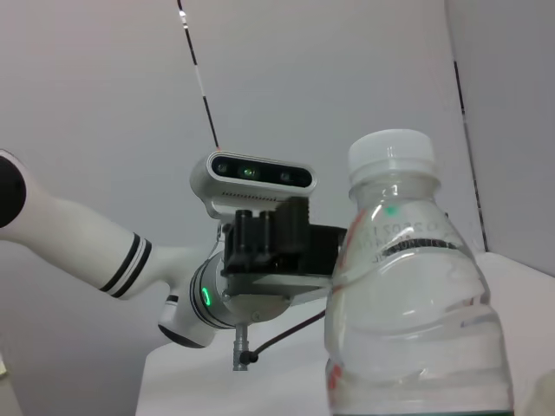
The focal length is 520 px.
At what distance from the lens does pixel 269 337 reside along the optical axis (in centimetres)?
77.8

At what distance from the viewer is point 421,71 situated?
86.8cm

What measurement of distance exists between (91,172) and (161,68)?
7.71 inches

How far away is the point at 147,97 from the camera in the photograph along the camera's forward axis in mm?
813

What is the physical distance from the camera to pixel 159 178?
33.08 inches

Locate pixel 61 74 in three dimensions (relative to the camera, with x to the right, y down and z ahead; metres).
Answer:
(-0.329, -0.201, 0.786)

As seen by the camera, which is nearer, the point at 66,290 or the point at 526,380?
the point at 526,380

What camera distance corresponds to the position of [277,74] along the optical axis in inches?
32.89

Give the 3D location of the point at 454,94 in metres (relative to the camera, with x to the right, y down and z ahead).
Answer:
(0.287, -0.193, 0.883)

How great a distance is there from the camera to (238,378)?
685 millimetres

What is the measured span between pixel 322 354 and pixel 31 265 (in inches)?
18.84

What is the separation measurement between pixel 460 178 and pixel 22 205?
2.364ft

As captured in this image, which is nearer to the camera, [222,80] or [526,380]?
[526,380]

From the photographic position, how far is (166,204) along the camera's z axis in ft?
2.79

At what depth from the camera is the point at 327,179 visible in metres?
0.88

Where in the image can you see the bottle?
(408, 295)

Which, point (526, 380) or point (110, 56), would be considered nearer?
point (526, 380)

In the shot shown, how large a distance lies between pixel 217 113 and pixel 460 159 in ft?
1.38
